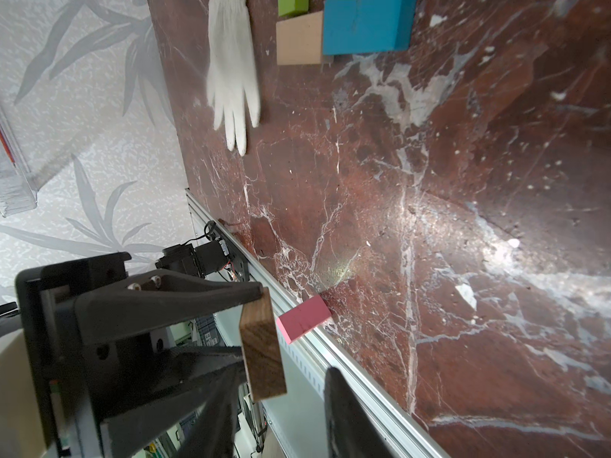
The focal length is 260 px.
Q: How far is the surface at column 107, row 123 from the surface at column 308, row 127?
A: 62.2 centimeters
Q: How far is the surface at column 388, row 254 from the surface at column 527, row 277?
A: 8.5 centimeters
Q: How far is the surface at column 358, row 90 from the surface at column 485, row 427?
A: 24.2 centimeters
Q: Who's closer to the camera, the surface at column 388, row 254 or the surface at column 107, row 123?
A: The surface at column 388, row 254
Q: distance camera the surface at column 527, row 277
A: 14.9 centimeters
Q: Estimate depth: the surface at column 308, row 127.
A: 24.7 centimeters
